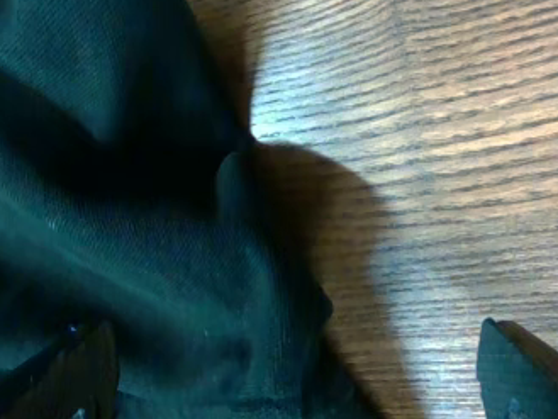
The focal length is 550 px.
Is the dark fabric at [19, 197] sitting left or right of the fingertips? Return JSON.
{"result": "left"}
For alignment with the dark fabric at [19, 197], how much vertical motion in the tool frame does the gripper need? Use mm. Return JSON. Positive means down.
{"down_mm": -2}
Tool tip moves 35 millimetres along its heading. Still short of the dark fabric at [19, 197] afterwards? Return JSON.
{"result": true}
